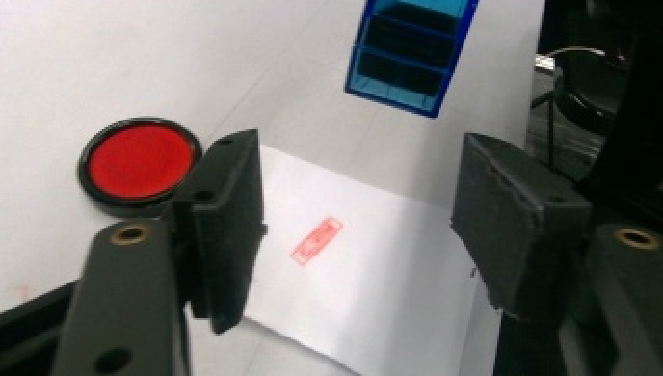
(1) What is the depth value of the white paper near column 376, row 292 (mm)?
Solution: About 217 mm from the camera.
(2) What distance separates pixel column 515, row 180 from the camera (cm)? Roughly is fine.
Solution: About 9 cm from the camera.
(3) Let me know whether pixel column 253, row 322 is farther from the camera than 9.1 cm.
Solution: yes
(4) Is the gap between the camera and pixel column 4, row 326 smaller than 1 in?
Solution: no
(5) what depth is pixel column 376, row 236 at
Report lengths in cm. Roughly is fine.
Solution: I'd estimate 24 cm.
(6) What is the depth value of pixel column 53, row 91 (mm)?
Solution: I'd estimate 286 mm.
